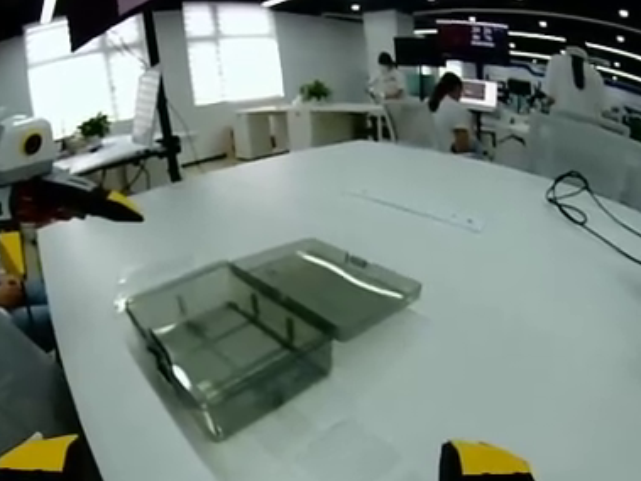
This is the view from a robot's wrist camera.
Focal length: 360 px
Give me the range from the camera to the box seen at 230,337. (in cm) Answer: about 31.5 centimetres
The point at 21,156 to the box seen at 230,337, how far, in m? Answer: about 0.280 metres
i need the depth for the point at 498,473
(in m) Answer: about 0.075 metres
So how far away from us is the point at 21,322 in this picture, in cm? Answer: about 72.4 centimetres
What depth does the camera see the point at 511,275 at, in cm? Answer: about 41.3 centimetres
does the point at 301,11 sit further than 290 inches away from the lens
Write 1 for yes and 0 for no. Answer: 0
